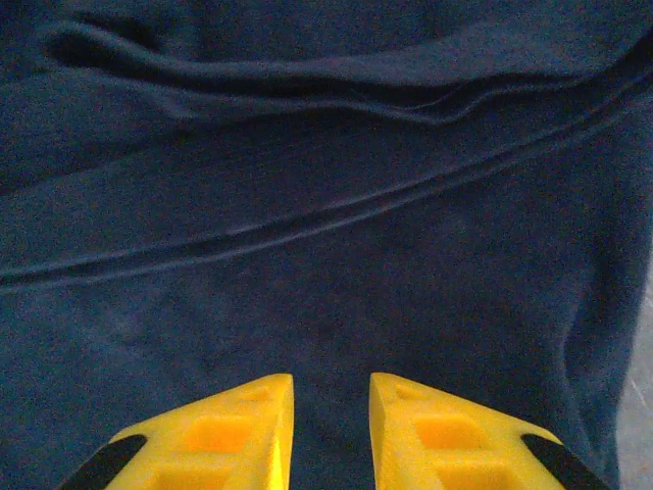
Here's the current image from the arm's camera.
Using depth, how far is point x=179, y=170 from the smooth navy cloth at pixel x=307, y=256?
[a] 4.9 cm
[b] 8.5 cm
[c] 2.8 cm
a
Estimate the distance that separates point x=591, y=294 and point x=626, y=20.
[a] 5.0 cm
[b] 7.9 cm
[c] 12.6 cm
b
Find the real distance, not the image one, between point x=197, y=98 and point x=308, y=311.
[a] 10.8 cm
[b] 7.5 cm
b
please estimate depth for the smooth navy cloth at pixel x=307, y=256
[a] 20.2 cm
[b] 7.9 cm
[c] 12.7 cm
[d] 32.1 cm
c
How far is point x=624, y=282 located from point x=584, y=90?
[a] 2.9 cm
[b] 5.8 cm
b
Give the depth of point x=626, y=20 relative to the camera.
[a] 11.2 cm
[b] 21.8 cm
a
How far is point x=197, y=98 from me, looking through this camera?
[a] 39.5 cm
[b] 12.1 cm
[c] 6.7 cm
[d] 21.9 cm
b
